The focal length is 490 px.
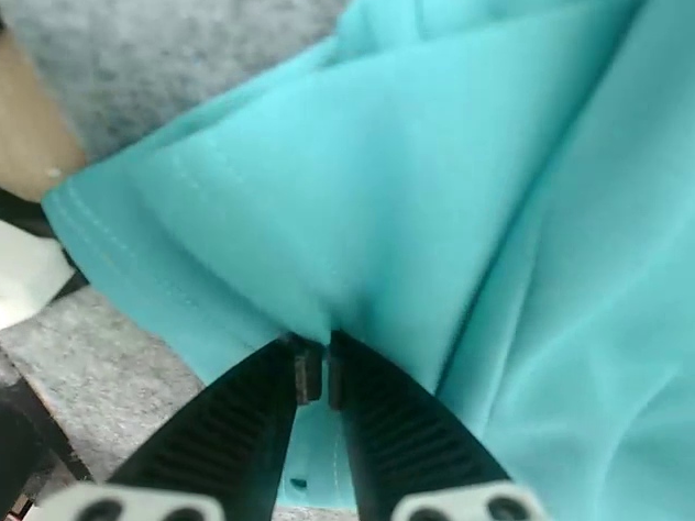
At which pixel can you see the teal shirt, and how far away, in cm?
[437,195], 8.6 cm

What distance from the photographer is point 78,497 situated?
0.070m

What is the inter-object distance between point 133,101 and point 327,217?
0.038 meters

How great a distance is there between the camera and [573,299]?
0.096 metres

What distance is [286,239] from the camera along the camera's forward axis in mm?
98

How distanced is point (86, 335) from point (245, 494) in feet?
0.271

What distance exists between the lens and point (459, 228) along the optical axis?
0.295 ft

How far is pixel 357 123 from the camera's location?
7.9 cm

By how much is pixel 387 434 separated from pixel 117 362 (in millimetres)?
91

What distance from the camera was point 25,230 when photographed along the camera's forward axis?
112mm

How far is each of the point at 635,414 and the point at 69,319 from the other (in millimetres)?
147

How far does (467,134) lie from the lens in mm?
78

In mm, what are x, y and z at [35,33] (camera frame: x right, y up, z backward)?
(-48, 35, -77)

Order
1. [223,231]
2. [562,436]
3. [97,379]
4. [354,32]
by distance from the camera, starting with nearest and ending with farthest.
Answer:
[354,32], [223,231], [562,436], [97,379]

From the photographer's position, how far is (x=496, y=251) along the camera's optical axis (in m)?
0.095

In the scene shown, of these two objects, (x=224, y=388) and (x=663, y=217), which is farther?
(x=224, y=388)

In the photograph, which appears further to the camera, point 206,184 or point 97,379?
point 97,379

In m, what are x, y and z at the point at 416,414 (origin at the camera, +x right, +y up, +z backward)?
(0.013, -0.030, -0.097)
